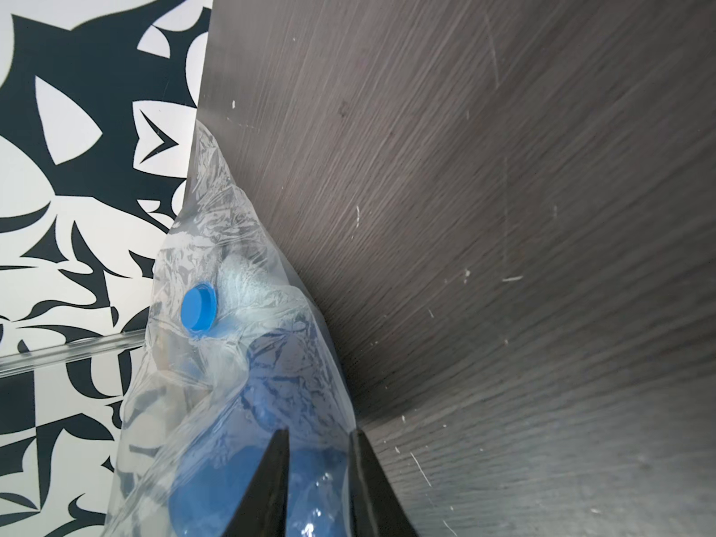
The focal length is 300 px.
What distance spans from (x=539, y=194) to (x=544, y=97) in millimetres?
30

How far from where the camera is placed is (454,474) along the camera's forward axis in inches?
6.08

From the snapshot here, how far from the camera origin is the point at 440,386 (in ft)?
0.508

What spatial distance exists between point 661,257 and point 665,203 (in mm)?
14

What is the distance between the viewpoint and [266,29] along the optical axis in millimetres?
237

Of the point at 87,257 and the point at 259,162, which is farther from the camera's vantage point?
the point at 87,257

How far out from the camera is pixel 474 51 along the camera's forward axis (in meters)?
0.126

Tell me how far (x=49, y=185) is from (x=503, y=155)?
58.9 cm

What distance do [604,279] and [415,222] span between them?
0.243ft

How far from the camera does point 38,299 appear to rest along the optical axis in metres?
0.534

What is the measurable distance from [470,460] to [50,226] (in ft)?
2.141

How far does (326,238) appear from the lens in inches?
8.25

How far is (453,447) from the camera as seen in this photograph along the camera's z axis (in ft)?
0.503

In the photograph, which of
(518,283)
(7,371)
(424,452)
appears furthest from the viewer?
(7,371)

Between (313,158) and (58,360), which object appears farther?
(58,360)

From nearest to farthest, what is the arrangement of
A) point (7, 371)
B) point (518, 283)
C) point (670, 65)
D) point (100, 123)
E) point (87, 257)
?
point (670, 65) < point (518, 283) < point (100, 123) < point (87, 257) < point (7, 371)

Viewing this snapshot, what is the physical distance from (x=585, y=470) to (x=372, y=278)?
0.378ft

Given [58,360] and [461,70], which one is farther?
[58,360]

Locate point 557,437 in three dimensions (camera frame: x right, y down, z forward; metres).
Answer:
(0.073, 0.058, 0.120)

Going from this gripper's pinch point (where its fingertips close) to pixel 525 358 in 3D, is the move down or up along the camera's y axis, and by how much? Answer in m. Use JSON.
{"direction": "up", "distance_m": 0.019}

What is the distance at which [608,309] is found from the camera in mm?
106

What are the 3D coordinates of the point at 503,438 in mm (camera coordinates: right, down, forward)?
(60, 67, 135)

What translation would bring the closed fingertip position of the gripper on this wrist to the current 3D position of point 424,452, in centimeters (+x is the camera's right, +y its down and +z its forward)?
(4.5, 4.1, 7.3)

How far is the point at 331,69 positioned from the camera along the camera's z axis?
18.7 centimetres

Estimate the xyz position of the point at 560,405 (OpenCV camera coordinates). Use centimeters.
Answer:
(7.2, 4.7, 11.8)

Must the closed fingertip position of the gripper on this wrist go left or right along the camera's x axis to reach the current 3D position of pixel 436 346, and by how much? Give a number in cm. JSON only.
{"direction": "right", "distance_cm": 4.8}

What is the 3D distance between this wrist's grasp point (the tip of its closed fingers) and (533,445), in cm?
8.6
